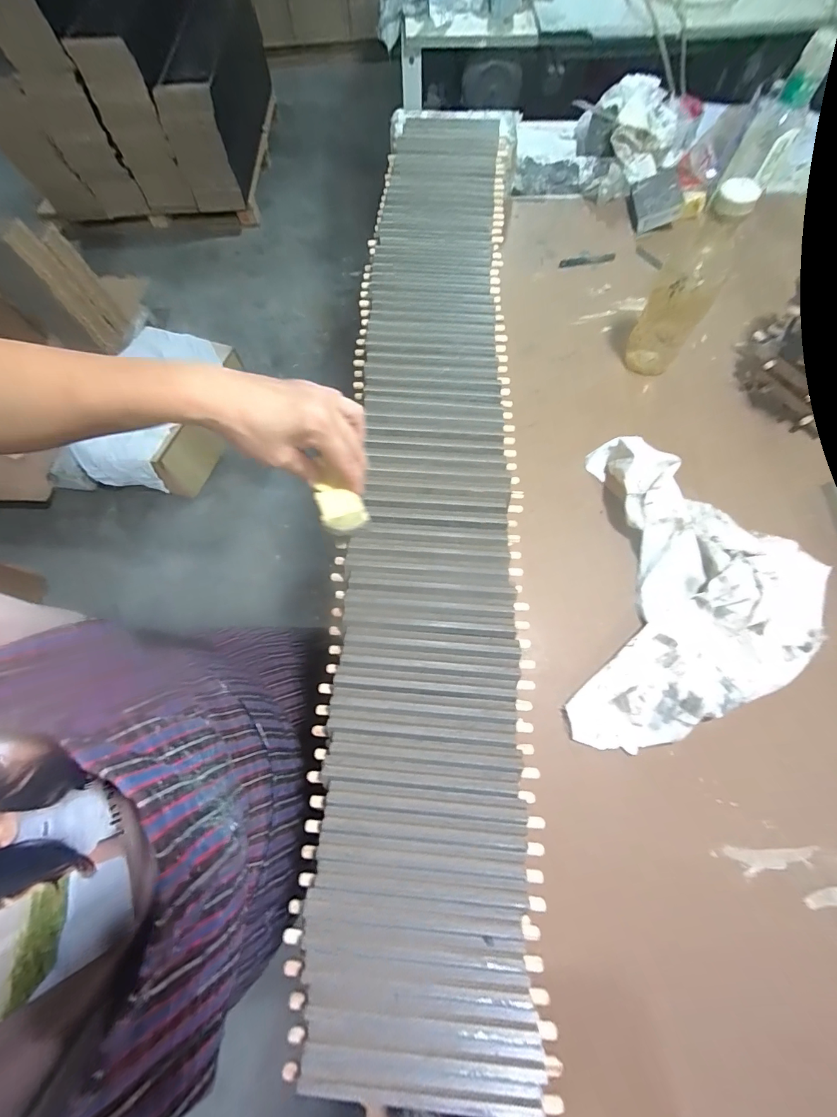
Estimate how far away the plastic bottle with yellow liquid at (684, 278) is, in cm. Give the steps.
Edges: (743, 178), (642, 375)
Actual span ~ 27.6 cm
Span in pixels = sqrt((743 - 642)**2 + (375 - 178)**2) = 221 px
Focal length ~ 400 px
Depth = focal length * actual span / span in pixels = 400 * 27.6 / 221 = 50.0 cm
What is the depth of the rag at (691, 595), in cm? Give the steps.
Edges: (635, 436), (635, 754)
Actual span ~ 35.1 cm
Span in pixels = 754 - 436 = 318 px
Depth = focal length * actual span / span in pixels = 400 * 35.1 / 318 = 44.2 cm
